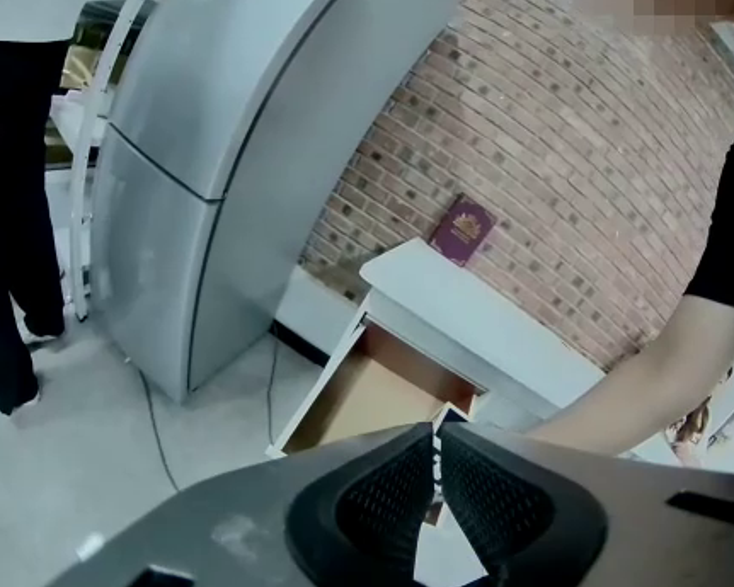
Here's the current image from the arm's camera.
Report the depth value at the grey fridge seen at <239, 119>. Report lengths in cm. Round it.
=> Approximately 39 centimeters.
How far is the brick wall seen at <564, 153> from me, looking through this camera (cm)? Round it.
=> Estimated at 67 centimeters.
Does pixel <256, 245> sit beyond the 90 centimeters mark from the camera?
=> No.
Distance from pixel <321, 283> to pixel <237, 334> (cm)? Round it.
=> 38 centimeters
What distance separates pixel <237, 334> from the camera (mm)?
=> That's 918 millimeters.
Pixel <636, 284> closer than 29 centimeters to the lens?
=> No.
